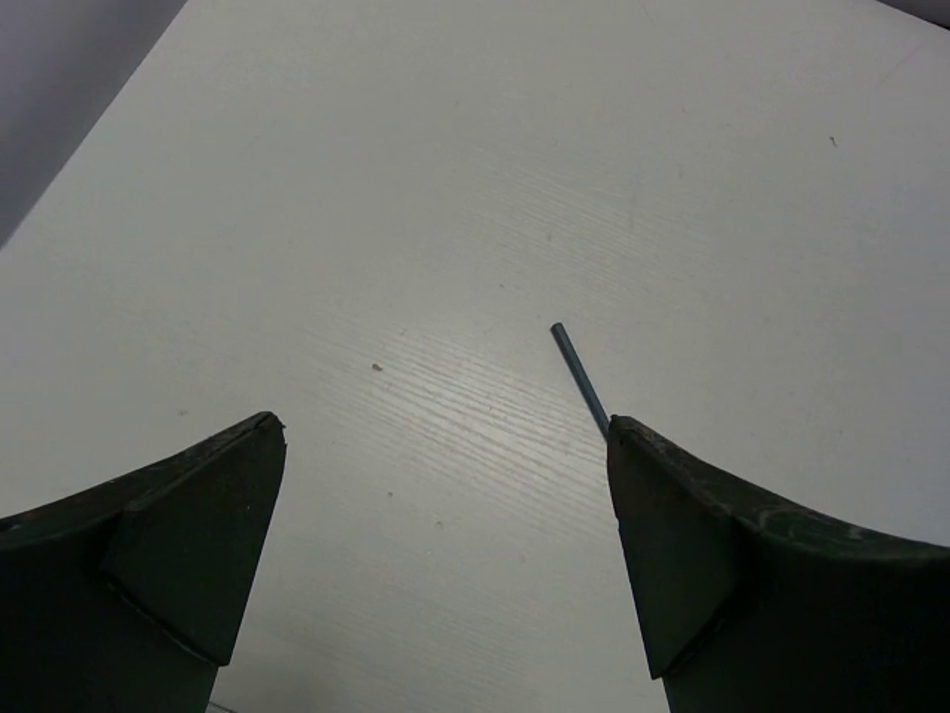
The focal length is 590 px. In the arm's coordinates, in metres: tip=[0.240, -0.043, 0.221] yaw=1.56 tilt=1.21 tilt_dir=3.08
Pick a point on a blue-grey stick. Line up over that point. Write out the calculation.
Blue-grey stick: pixel (558, 330)
Where the gripper would land: (405, 499)
Gap right in the image ~ 0.098 m
Gap up in the image ~ 0.112 m
Image right, in the arm's axes = (cos(yaw), sin(yaw)) = (cos(1.56), sin(1.56)) = (0.011, 1.000)
Image up, in the arm's axes = (-sin(yaw), cos(yaw)) = (-1.000, 0.011)
Move = gap right * image right + gap up * image up = 0.098 * (0.011, 1.000) + 0.112 * (-1.000, 0.011) = (-0.111, 0.099) m
Goal = tip + move = (0.240, -0.043) + (-0.111, 0.099) = (0.129, 0.056) m
Length of the move = sqrt((-0.111)**2 + 0.099**2) = 0.149 m
Lined up to begin with (within 0.02 m)? 0.149 >= 0.02, so no
